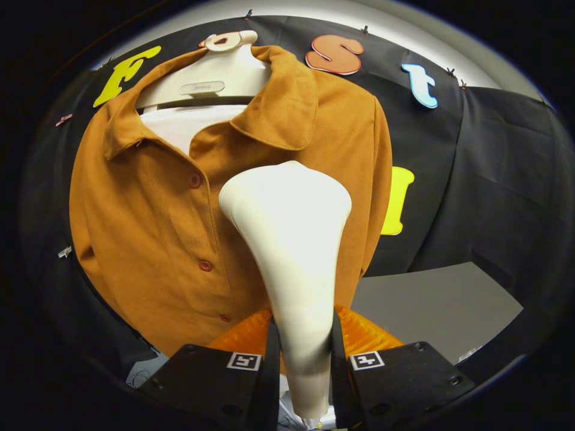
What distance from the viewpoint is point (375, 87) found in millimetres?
527

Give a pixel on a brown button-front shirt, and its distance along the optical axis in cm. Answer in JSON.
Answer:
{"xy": [159, 227], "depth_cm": 17.4}

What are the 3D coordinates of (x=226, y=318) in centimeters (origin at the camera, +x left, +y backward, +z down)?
(8.3, -21.2, 15.1)

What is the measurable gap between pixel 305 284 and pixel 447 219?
1054 millimetres

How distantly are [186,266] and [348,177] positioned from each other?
204 millimetres

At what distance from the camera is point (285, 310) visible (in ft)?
0.33

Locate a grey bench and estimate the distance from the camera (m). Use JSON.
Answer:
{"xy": [440, 305], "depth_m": 0.276}

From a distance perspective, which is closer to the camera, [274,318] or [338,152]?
[274,318]

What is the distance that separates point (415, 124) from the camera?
0.60 metres

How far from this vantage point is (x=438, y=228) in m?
0.82

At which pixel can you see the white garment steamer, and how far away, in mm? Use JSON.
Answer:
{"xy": [290, 239], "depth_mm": 103}

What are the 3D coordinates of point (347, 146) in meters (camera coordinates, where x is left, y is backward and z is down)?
(-0.060, -0.183, -0.081)

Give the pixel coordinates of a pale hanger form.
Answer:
[206,78]

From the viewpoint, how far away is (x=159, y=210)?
168 mm

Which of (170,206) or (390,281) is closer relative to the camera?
(170,206)

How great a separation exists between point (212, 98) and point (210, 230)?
0.15 meters

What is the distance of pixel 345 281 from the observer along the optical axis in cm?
21.4

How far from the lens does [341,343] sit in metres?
0.08

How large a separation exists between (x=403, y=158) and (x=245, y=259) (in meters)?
0.77

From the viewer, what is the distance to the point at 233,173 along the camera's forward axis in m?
0.17

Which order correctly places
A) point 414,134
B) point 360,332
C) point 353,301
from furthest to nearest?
point 414,134
point 353,301
point 360,332
